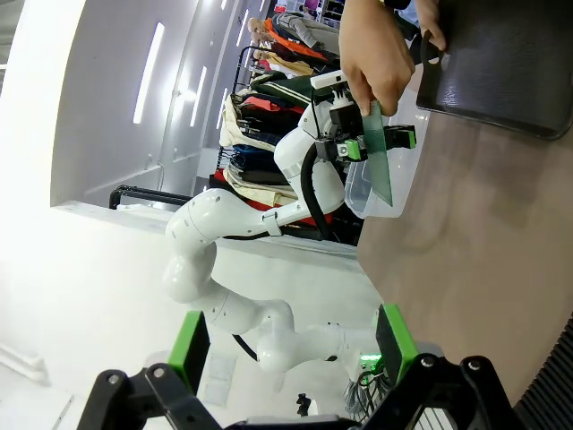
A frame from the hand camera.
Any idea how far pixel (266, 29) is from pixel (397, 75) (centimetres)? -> 313.9
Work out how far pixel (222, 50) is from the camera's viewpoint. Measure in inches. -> 218.7
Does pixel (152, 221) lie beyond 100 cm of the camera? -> Yes
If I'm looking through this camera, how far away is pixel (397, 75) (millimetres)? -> 357
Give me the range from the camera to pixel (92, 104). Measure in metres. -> 2.026
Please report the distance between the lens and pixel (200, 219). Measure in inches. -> 24.6
